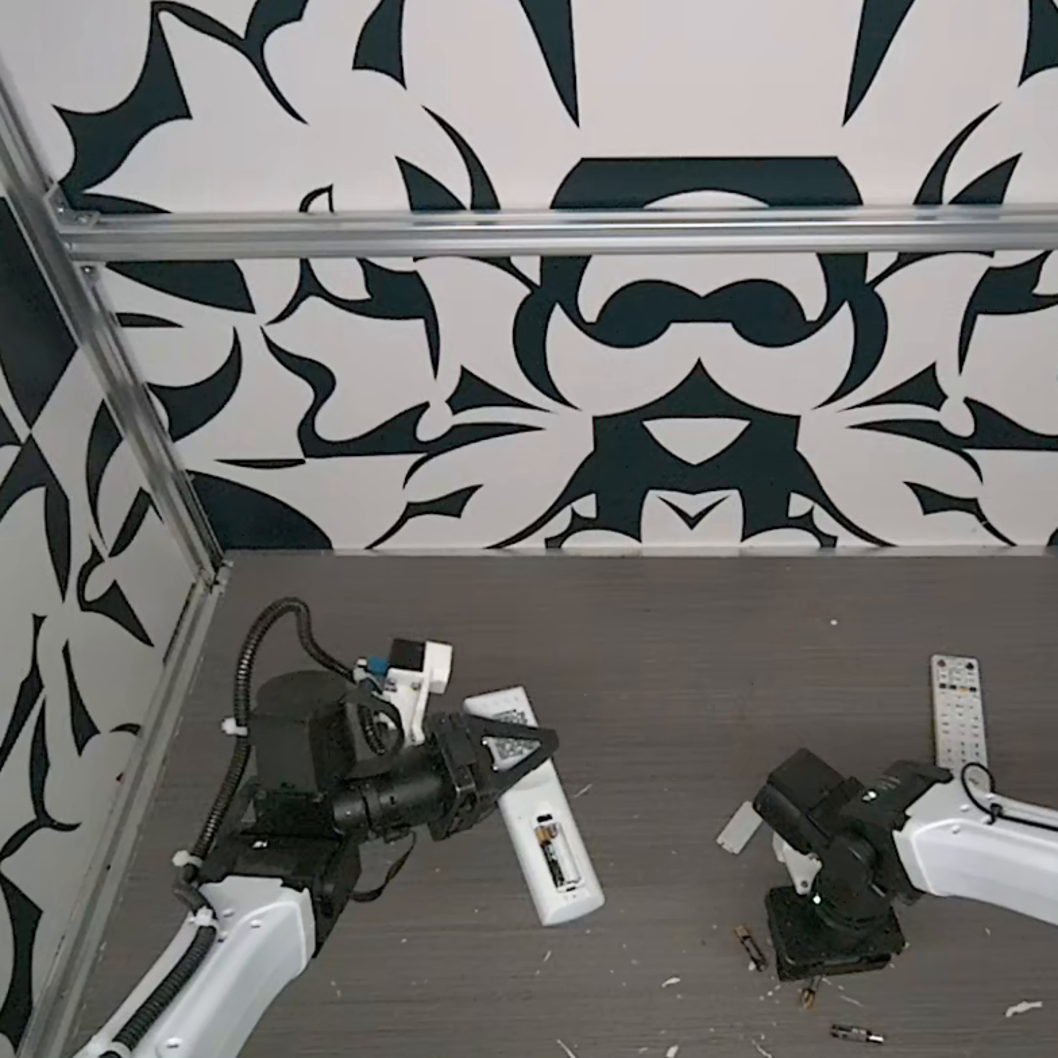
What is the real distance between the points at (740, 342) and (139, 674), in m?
0.69
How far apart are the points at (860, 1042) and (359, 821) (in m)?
0.46
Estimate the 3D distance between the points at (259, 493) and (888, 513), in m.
0.75
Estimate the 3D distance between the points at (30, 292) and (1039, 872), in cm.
100.8
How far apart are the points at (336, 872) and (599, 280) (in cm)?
65.2
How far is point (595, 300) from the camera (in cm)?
103.6
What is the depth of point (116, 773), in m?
1.09
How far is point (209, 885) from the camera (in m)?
0.59
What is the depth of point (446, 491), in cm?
120.2
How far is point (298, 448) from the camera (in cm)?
116.3
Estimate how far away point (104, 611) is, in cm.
107.2
